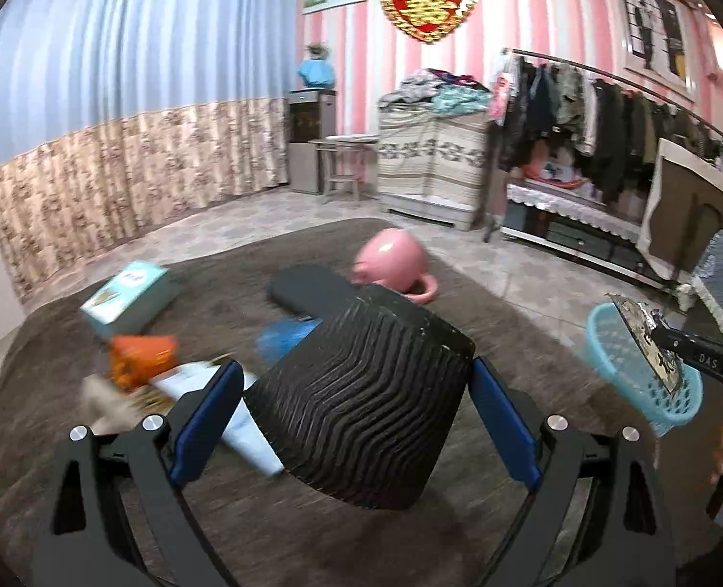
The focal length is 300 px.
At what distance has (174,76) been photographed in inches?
58.34

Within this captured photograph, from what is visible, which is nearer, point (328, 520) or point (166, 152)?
point (328, 520)

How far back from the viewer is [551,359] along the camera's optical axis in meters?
0.27

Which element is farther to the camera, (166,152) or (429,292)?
(166,152)

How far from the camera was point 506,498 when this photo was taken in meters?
0.16

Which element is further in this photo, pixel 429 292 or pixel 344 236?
pixel 344 236

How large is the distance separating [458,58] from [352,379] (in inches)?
102.11

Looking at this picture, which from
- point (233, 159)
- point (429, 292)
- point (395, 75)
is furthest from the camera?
point (233, 159)

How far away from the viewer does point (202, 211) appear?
90.44 inches

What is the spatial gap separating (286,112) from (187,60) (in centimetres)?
118.3

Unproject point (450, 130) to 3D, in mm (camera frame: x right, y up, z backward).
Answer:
(586, 1050, -1670)

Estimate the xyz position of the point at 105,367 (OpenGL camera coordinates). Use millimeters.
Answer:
(-284, -87, -232)

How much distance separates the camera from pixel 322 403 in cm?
9.3

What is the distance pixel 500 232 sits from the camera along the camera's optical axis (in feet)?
6.63

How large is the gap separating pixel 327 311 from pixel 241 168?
2637mm

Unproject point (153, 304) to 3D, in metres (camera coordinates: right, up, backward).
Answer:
(-0.254, -0.016, -0.301)

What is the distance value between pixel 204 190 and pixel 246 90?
3.269 ft

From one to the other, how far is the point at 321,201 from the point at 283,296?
2.31 metres

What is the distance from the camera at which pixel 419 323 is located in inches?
4.04

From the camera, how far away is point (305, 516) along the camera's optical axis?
0.15m

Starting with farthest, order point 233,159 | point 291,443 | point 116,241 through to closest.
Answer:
point 233,159
point 116,241
point 291,443

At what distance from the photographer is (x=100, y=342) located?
259 millimetres

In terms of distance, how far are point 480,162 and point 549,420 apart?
6.562 ft
